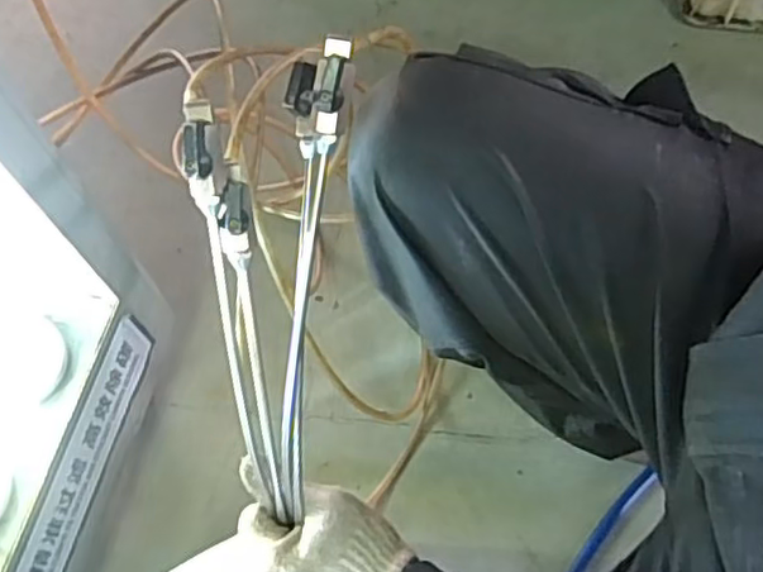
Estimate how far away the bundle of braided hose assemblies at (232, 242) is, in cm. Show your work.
Opposite edges: (329, 35), (277, 523)
Real span ≈ 29.9 cm
Span in the image = sqrt((329 - 277)^2 + (523 - 35)^2) = 491 px
Focal length ≈ 810 px
Depth = focal length * real span / span in the image = 810 * 29.9 / 491 = 49.3 cm
